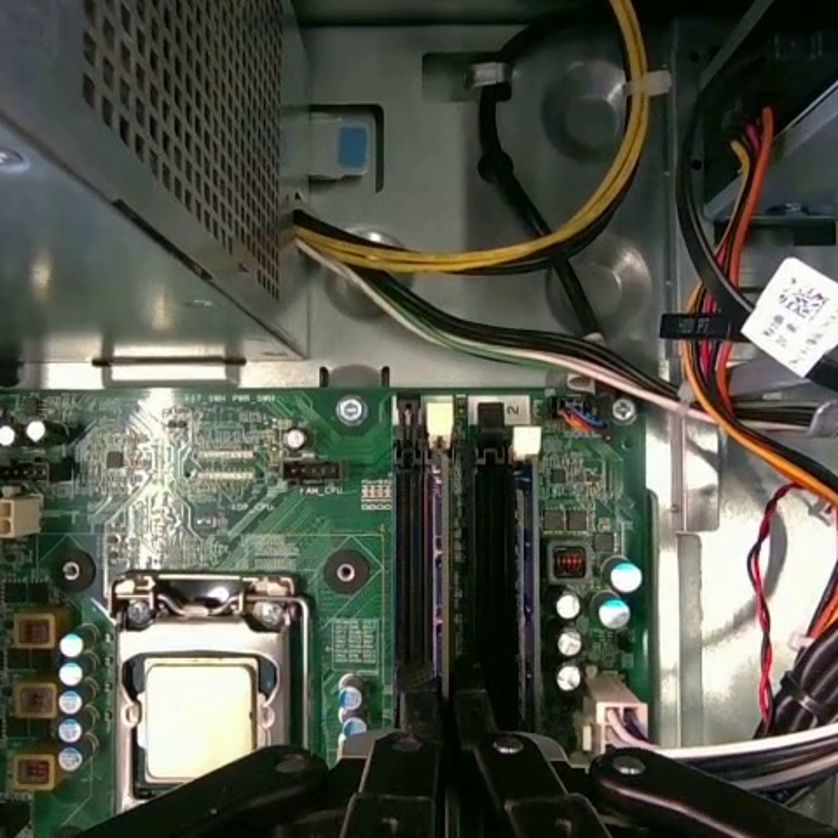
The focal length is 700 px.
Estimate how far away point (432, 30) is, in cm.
20.1
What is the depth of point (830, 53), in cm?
12.4
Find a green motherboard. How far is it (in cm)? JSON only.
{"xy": [25, 531], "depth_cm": 18.2}
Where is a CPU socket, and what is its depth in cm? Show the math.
Location: (206, 676)
Edges: (115, 691), (307, 684)
Size in the image = sqrt((307 - 115)^2 + (691 - 684)^2) = 192 px
Actual size ≈ 5.0 cm
Depth = focal length * actual size / size in the image = 700 * 5.0 / 192 = 18.2 cm
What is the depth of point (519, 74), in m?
0.199
